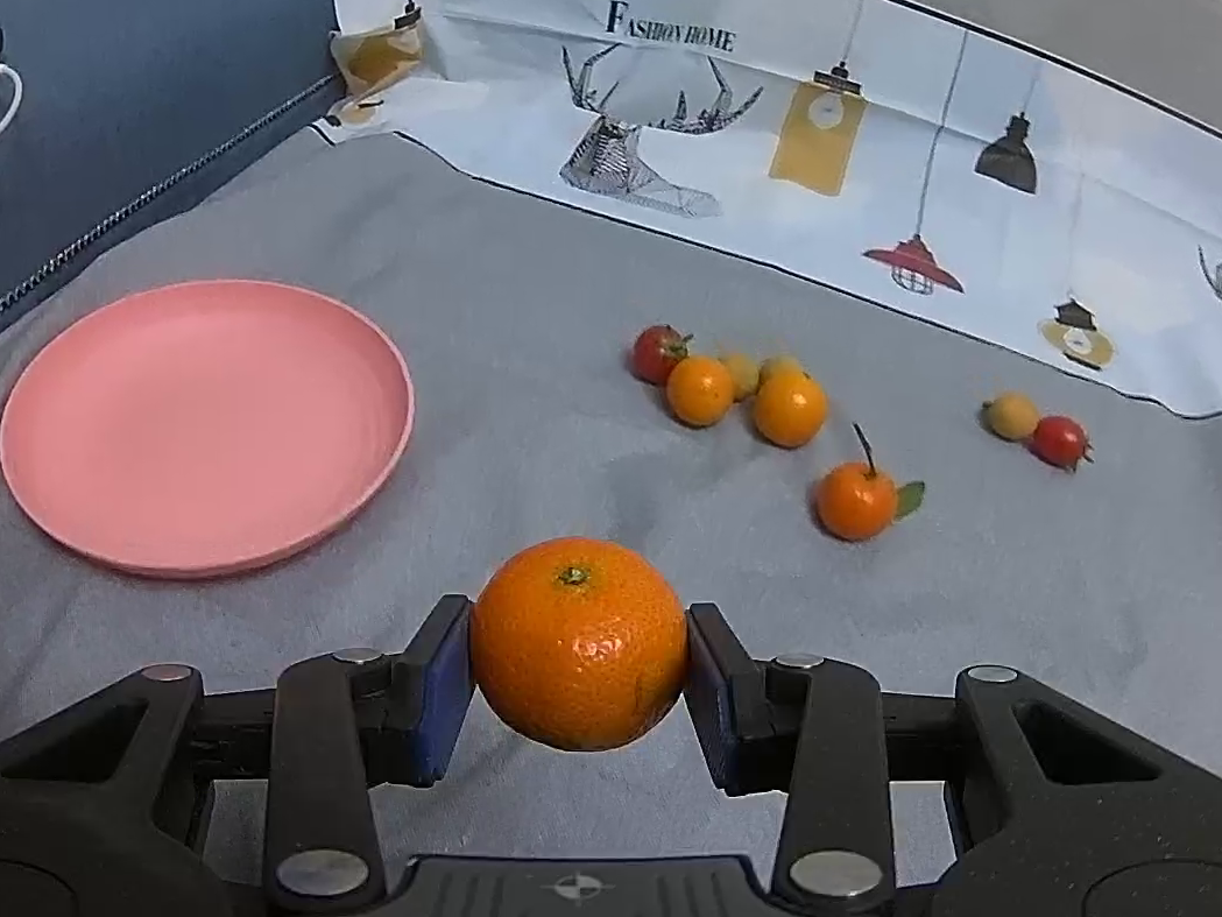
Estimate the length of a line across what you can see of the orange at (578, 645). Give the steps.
True span ~ 3.4 cm
Endpoints: (575, 537), (582, 750)
Span in pixels = sqrt((582 - 575)**2 + (750 - 537)**2) = 213 px
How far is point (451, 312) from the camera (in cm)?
49.6
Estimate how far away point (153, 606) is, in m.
0.314
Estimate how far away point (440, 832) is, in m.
0.269
